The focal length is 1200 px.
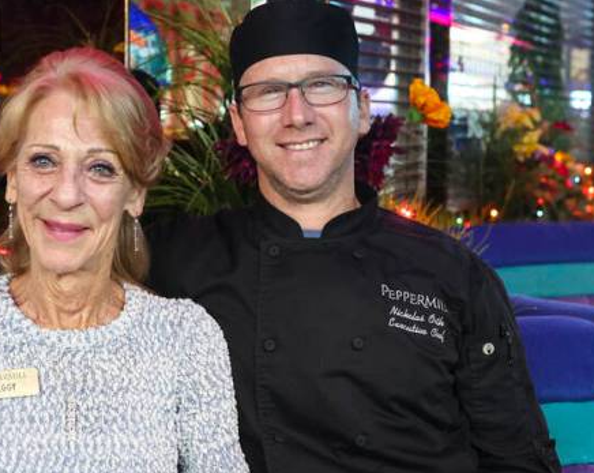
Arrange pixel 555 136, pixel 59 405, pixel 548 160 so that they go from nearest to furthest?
pixel 59 405
pixel 548 160
pixel 555 136

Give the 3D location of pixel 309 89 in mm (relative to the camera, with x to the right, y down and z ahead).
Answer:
(23, -277, 2271)

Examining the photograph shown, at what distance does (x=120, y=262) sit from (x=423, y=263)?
1.98ft

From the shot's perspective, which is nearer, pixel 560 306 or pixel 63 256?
pixel 63 256

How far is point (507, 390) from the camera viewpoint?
2256 mm

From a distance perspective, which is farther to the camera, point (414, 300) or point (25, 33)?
point (25, 33)

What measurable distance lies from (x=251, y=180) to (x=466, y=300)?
0.61m

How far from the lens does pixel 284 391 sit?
2116 millimetres

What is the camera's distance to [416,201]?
4.63 m

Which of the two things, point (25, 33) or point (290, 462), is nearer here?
point (290, 462)

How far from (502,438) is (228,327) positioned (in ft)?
1.80

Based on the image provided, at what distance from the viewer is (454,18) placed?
7.07 m

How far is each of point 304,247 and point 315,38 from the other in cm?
40

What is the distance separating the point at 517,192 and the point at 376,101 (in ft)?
2.95

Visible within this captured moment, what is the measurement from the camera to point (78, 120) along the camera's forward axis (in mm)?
1778

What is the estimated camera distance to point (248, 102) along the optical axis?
2.31 meters

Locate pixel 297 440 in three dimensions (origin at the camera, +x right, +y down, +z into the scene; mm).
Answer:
(1, 361, 2123)

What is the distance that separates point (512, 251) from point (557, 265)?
0.27m

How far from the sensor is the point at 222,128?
2958 millimetres

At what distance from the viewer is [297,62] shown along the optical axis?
2.28m

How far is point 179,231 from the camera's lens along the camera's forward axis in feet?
7.70

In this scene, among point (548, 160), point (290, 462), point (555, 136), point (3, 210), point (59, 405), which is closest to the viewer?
point (59, 405)

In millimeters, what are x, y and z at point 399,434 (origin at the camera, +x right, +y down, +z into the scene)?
(184, 355, 2181)
